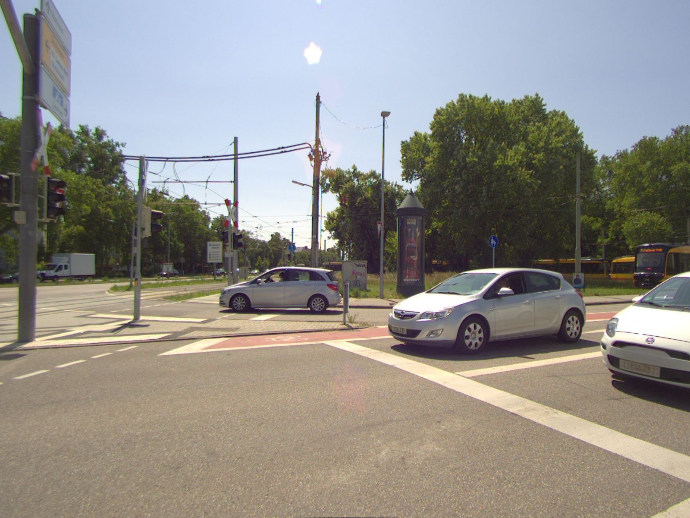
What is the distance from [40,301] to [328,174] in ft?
116

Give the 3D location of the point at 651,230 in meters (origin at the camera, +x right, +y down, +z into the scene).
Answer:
(44.51, -3.96, 61.04)

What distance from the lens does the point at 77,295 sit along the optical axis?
21166 millimetres

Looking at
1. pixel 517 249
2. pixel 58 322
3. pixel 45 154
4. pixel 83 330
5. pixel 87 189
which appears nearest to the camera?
pixel 45 154

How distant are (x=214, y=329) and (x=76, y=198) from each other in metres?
53.2

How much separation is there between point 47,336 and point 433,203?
40.7 metres

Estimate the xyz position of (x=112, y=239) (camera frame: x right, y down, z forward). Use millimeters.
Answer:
(-37039, -2985, 68172)

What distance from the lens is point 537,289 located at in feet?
26.8

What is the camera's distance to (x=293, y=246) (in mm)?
33599

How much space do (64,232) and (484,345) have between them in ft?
240

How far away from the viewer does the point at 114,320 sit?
1126 cm

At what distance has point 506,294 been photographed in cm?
779

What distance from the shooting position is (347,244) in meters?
54.3

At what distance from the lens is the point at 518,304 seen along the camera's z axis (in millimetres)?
7788

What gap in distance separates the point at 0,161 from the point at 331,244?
122ft

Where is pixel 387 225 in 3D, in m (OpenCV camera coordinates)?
(4.92, -3.73, 48.85)

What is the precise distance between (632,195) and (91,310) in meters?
78.4

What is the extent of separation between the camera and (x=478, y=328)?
7.37 metres

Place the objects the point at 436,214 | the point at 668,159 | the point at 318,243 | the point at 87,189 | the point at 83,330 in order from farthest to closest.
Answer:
the point at 668,159 → the point at 87,189 → the point at 436,214 → the point at 318,243 → the point at 83,330

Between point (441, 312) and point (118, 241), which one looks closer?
point (441, 312)

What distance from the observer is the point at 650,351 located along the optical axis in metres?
4.83

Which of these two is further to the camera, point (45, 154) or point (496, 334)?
point (45, 154)
